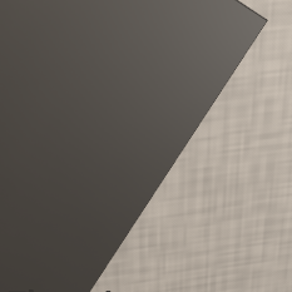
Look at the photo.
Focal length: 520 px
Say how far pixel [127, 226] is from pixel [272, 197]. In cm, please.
8.8 cm.
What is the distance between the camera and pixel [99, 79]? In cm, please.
21.2 cm.
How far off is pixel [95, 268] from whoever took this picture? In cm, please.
24.1 cm.
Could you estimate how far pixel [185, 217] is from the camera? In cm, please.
27.6 cm.
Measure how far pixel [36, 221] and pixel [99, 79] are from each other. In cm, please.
6.7 cm.
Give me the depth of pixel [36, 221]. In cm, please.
22.3 cm.
